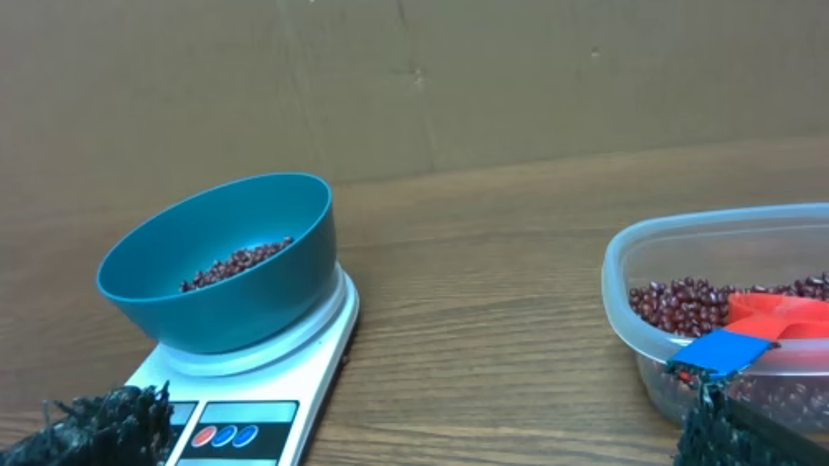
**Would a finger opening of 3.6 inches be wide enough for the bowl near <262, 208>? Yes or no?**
No

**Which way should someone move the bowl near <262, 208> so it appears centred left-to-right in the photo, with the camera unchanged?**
Right

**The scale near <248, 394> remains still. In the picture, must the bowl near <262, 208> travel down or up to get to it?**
Down

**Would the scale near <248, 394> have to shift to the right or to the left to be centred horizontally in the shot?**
Right

